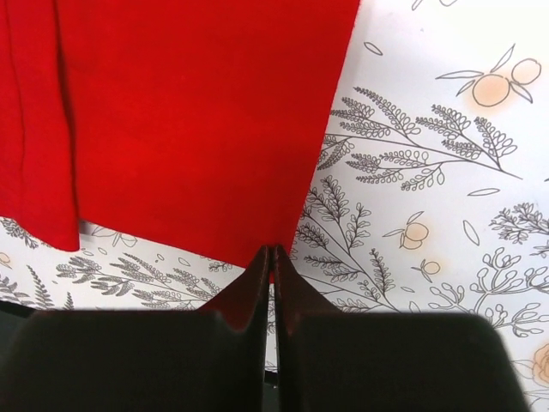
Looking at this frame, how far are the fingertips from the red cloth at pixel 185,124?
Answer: 0.065 metres
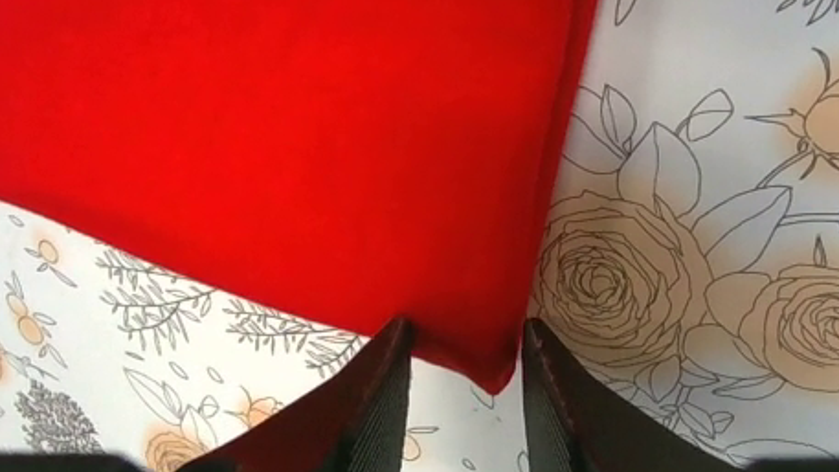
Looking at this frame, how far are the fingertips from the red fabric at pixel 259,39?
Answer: 0.075 metres
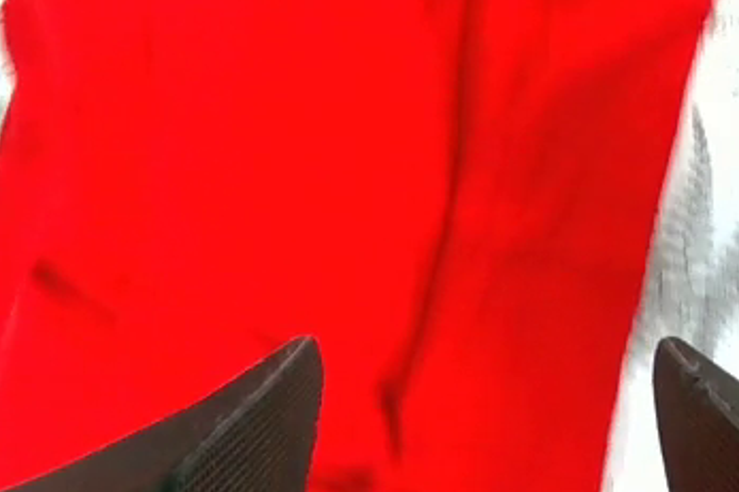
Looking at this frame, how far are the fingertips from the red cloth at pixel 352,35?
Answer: 0.137 metres
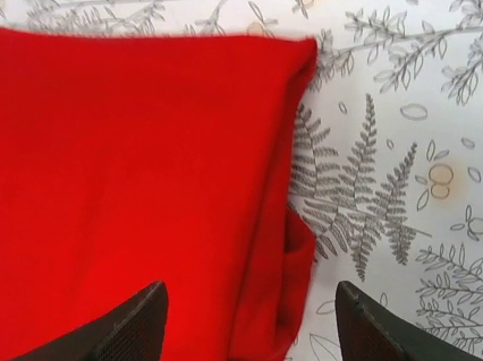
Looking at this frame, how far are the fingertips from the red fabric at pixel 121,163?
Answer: 0.115 metres
